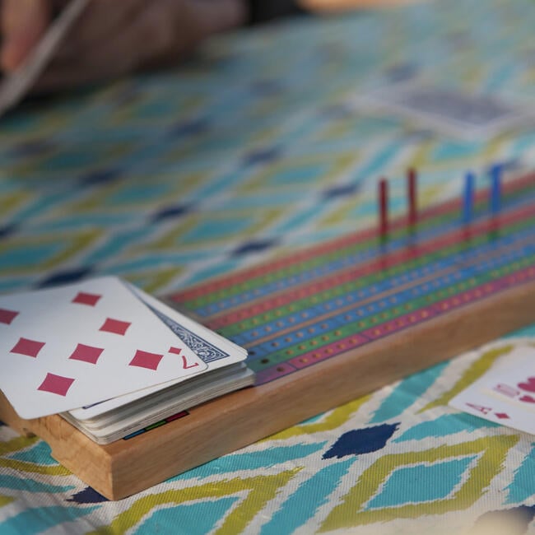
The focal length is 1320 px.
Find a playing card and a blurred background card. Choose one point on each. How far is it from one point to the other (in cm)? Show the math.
Playing card: at (165, 404), depth: about 38.8 cm
Blurred background card: at (446, 109), depth: about 71.6 cm
Gap across the image: about 17.9 cm
Depth gap = 71.6 - 38.8 = 32.8 cm
Total distance = sqrt(gap across the image^2 + depth gap^2) = sqrt(17.9^2 + 32.8^2) = 37.4 cm
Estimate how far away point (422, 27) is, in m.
0.941
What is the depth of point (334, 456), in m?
0.404
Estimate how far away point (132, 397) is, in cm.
38.0
